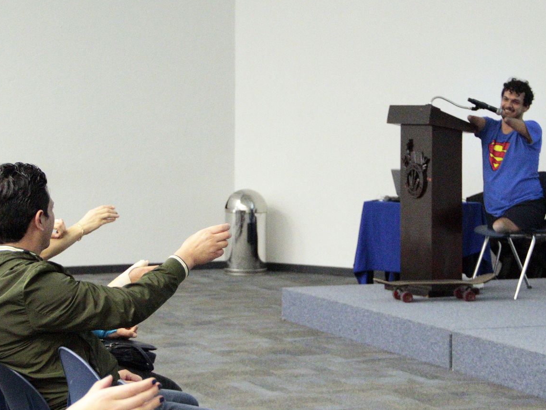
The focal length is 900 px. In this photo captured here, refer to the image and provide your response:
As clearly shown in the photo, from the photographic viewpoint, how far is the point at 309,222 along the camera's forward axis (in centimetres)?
889

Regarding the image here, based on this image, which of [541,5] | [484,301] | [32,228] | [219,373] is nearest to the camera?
[32,228]

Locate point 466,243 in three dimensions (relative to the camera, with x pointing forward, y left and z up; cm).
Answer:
(667, -143, -29)

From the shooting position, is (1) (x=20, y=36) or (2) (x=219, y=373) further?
(1) (x=20, y=36)

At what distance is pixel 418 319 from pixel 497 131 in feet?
5.23

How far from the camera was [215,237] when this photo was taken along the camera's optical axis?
2.36 meters

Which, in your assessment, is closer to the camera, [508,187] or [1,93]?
[508,187]

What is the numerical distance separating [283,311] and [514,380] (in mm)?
2302

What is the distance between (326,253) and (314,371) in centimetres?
406

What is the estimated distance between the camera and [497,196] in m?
5.87

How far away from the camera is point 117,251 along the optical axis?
8.95 meters

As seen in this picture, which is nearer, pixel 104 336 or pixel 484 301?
pixel 104 336

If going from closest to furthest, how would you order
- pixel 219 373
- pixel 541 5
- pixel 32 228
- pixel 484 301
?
pixel 32 228 < pixel 219 373 < pixel 484 301 < pixel 541 5

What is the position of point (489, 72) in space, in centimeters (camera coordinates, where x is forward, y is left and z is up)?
(742, -180, 109)

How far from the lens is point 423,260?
557 centimetres

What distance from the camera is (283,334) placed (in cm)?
581

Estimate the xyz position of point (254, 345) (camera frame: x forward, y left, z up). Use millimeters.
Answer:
(5472, 111, -850)

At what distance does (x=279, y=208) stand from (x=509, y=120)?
148 inches

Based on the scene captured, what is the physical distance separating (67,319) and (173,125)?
7.13 meters

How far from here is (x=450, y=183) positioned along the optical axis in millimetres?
5560

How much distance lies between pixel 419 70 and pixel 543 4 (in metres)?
1.31

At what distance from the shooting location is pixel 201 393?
4.31m

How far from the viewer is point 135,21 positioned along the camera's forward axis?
891 cm
